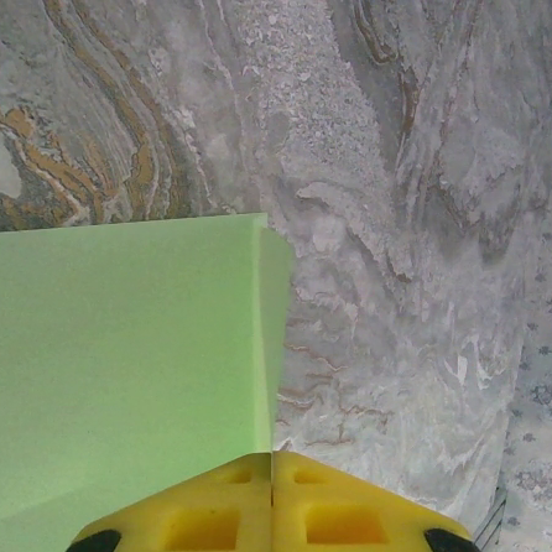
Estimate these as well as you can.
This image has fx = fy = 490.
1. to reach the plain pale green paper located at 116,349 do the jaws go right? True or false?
False.
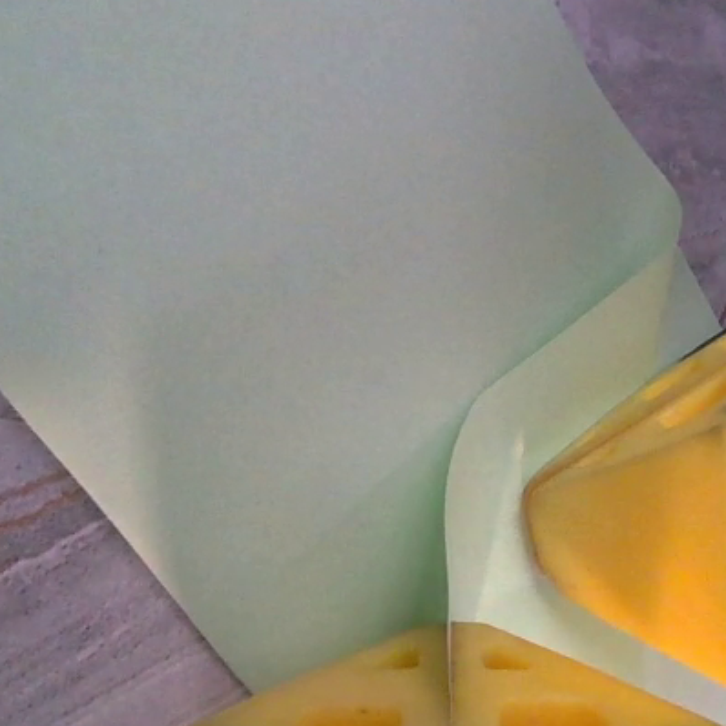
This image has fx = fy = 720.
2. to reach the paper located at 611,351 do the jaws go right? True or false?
True.
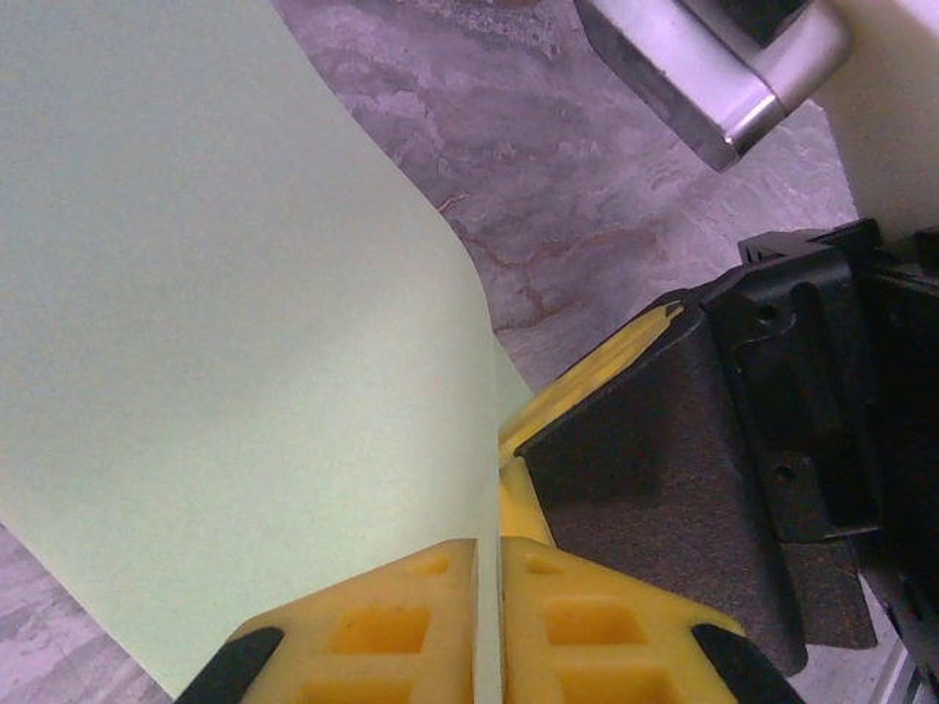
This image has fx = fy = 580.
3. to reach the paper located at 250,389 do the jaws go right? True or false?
False.
